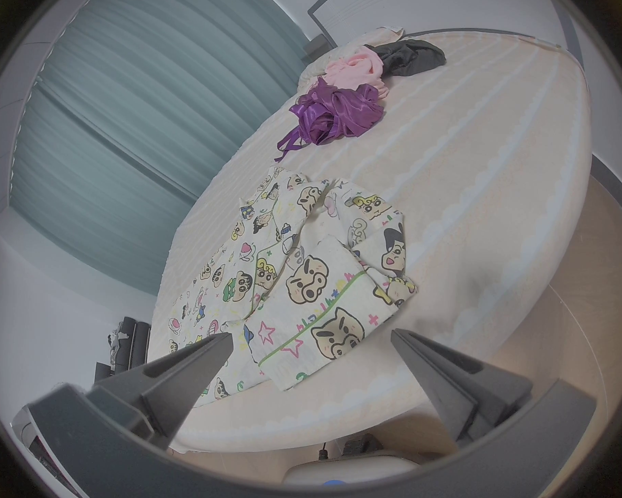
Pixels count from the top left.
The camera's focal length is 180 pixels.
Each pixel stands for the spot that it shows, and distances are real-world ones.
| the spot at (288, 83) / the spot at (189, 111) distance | 83.7 centimetres |
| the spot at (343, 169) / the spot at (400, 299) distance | 22.4 centimetres |
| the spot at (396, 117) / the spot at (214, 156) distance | 153.4 centimetres |
